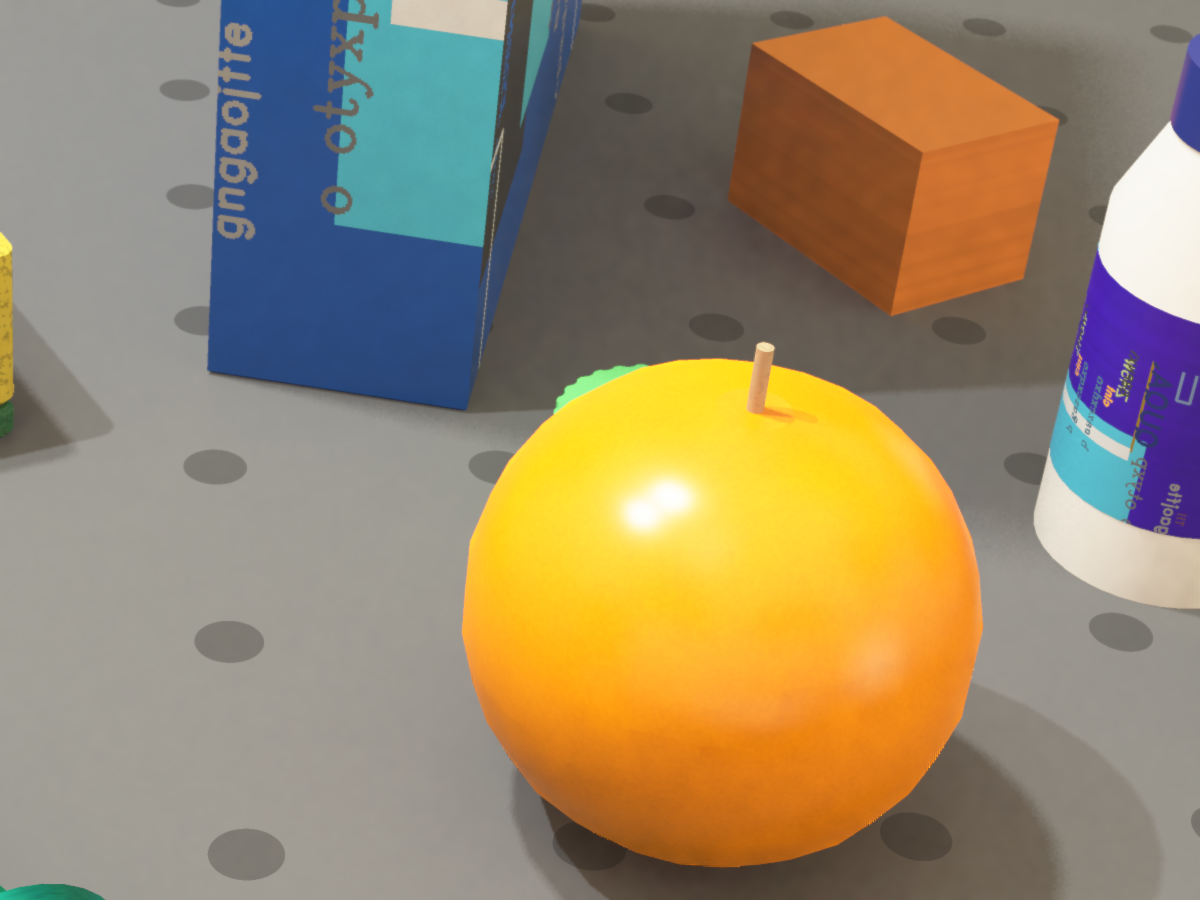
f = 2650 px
At what distance from the camera does the block located at 890,162 appear?
[a] 53.5 cm
[b] 85.6 cm
Answer: a
Could you estimate how far the point at 398,26 is from the camera?
[a] 45.7 cm
[b] 76.0 cm
Answer: a
Distance of the point at 990,561 from the lens?
[a] 16.5 cm
[b] 47.5 cm
[c] 80.7 cm
[d] 28.0 cm
Answer: b
the depth at the point at 825,715?
[a] 17.9 cm
[b] 35.9 cm
[c] 4.4 cm
[d] 8.9 cm
Answer: b
What's the distance between the block located at 890,162 and the point at 398,26?
[a] 12.3 cm
[b] 5.8 cm
Answer: a
Estimate how far from the lens the point at 483,735 is.
[a] 41.8 cm
[b] 180.2 cm
[c] 86.7 cm
Answer: a
camera to the point at 521,247 distance pls
[a] 9.8 cm
[b] 55.4 cm
[c] 17.5 cm
[d] 31.1 cm
Answer: b
Please report the distance between the lens and the point at 913,260.
[a] 14.0 cm
[b] 54.2 cm
[c] 106.6 cm
[d] 27.6 cm
Answer: b
